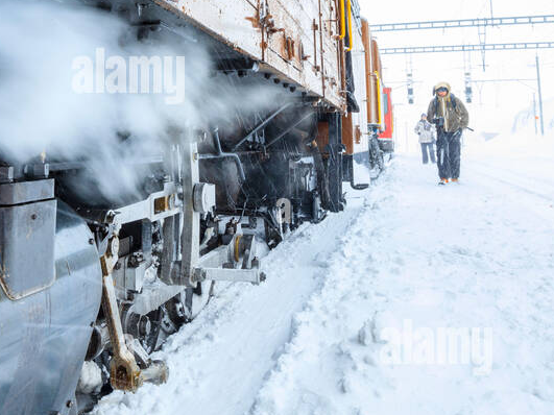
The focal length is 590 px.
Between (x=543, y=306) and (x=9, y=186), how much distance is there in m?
4.38

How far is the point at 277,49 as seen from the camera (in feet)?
11.6

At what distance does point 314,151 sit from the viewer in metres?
6.86

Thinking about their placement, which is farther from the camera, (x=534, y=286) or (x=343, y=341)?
(x=534, y=286)

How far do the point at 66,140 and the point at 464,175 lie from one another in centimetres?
1733

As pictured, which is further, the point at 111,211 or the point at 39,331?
the point at 111,211

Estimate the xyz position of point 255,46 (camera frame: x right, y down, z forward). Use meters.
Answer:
(-0.11, -0.82, 2.96)

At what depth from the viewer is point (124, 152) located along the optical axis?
114 inches

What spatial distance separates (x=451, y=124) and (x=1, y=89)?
12.7 m

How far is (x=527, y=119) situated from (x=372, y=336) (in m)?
80.7

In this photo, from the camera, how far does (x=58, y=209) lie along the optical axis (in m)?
2.11

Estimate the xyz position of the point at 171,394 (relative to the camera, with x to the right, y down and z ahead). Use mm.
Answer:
(-582, 992, 3246)

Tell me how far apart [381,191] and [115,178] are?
12102 millimetres

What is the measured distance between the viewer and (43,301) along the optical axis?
1.66m

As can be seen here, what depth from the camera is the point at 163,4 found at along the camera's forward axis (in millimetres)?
1751

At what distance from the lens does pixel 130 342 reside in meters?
2.40

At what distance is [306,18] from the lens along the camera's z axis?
16.9 ft

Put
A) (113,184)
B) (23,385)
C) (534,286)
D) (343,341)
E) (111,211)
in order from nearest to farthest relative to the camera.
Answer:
(23,385), (111,211), (113,184), (343,341), (534,286)

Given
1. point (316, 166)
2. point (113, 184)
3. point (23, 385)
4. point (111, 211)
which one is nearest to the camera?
point (23, 385)

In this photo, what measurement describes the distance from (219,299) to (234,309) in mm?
268

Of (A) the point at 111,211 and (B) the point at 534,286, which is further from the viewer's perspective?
(B) the point at 534,286

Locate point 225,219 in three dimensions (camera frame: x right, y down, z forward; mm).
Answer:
(-406, 87, 4536)

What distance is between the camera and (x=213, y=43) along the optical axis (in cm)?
258
